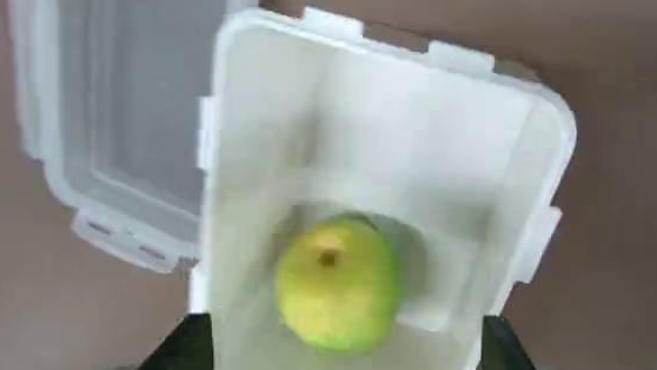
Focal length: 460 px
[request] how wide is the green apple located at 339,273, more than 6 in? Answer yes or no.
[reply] no
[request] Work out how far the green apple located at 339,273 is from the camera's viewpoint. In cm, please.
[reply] 26.9
